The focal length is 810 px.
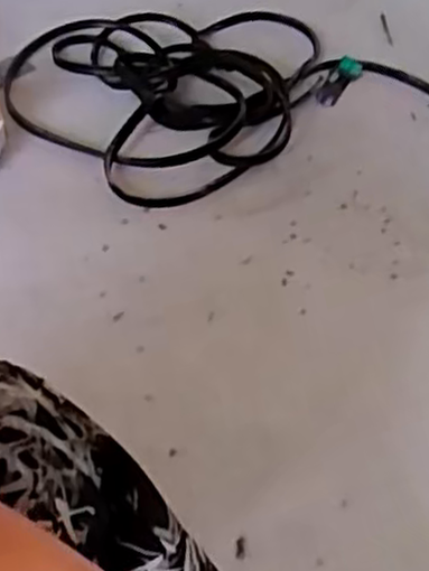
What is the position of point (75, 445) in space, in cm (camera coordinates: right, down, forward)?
(-6.1, 6.9, 36.6)

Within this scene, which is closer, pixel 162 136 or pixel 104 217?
pixel 104 217

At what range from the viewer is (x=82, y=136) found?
1.32 m

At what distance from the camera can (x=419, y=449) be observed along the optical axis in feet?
3.12

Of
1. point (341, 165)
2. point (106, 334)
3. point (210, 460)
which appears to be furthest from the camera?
point (341, 165)

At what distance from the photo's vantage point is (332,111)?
4.648ft

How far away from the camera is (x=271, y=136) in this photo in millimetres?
1321

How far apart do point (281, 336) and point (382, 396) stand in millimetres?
147

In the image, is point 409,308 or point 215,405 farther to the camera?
point 409,308

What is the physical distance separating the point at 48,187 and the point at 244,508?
0.56m

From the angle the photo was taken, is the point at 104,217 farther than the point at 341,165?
No

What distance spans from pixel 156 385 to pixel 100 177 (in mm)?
390

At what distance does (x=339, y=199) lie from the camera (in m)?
1.24

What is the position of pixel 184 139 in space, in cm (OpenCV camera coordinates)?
(-5.0, -23.8, 130.2)

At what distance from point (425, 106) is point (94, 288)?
72.5 cm

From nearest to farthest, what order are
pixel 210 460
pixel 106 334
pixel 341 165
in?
1. pixel 210 460
2. pixel 106 334
3. pixel 341 165

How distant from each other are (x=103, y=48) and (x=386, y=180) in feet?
1.95

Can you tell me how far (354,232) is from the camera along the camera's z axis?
1.20 meters

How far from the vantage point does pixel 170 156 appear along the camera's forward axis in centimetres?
127.9

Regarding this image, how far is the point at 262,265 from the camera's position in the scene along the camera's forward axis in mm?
1137

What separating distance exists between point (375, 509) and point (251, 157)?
0.60 m

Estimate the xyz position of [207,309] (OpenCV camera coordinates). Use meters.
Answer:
(-0.008, 0.030, 1.070)

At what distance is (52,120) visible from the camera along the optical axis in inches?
52.86
